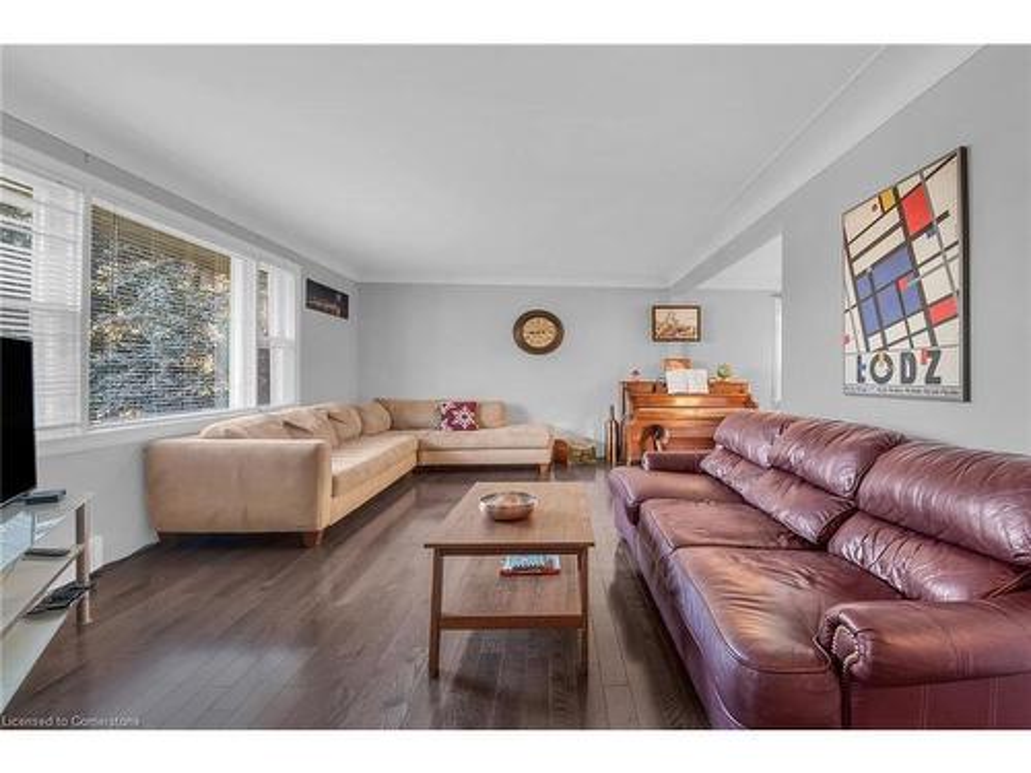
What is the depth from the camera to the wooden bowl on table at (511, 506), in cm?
199.2
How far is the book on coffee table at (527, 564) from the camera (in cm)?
209.8
